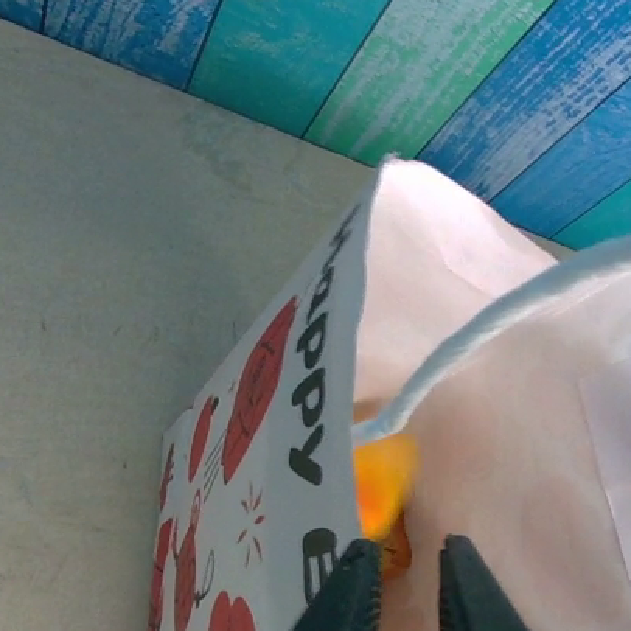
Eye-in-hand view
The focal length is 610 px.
What is the Euclidean distance from the gripper fingertips to the bag @ x=583, y=443?
Answer: 14.2 centimeters
